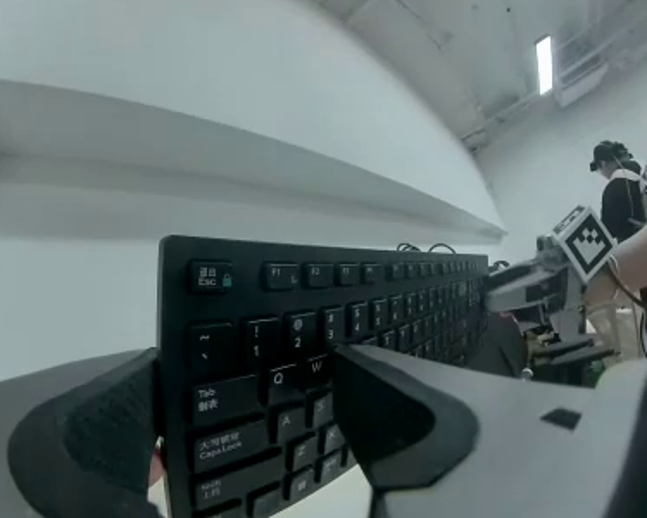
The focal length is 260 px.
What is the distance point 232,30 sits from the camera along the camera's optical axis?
0.452 m

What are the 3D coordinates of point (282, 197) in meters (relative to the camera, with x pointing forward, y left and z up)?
(0.638, 0.101, 0.154)

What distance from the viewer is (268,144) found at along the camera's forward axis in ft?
1.464

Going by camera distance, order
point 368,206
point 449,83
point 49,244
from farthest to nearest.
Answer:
1. point 449,83
2. point 368,206
3. point 49,244

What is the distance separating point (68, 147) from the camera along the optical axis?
25.8 centimetres

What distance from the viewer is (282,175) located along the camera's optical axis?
0.575m

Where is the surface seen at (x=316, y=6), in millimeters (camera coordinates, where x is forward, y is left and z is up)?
(1265, -63, 1634)

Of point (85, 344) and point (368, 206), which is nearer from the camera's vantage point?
point (85, 344)

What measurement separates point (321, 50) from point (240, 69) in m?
0.611

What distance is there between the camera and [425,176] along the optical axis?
1081 mm

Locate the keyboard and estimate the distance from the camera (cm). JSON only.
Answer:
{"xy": [278, 377], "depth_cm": 10.6}

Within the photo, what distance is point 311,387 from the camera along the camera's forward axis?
0.117 m

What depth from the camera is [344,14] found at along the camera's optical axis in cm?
150.6

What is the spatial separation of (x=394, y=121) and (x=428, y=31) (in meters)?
1.757

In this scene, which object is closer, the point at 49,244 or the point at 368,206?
the point at 49,244

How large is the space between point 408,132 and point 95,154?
4.212ft

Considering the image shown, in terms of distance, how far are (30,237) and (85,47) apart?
11.62 inches

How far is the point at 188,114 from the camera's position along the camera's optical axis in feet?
1.015
